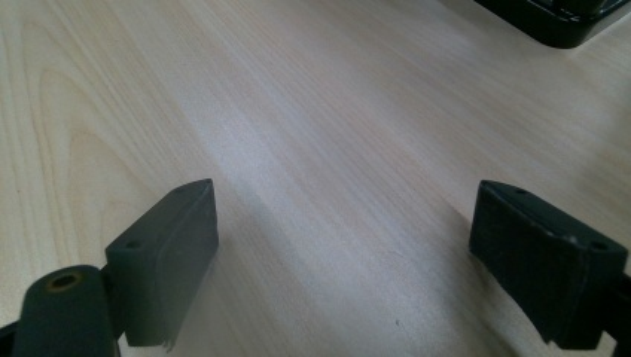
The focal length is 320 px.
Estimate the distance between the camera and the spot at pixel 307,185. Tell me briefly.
Its depth is about 11.3 centimeters.
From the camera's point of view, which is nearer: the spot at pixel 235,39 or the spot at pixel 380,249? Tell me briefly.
Pretty sure it's the spot at pixel 380,249.
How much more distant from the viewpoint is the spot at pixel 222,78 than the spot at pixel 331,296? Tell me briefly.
4.3 centimeters, approximately.
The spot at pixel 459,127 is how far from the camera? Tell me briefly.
Roughly 12.4 centimeters from the viewpoint.
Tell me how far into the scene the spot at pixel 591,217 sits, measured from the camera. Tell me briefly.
That's 10.6 centimeters.
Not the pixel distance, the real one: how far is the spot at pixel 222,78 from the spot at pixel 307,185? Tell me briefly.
About 6.3 centimeters apart.
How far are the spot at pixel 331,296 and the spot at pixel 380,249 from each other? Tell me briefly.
2.1 centimeters or so.
